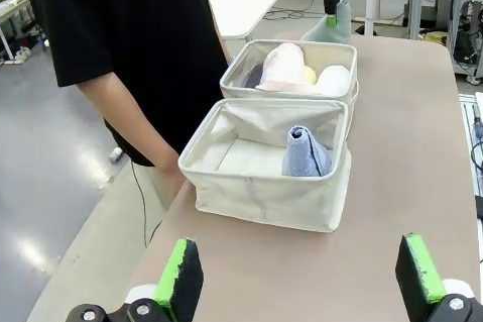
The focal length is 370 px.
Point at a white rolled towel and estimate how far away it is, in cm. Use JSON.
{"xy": [334, 80], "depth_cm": 82.6}
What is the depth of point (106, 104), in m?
0.656
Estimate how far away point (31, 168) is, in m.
2.177
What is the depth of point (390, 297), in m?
0.533
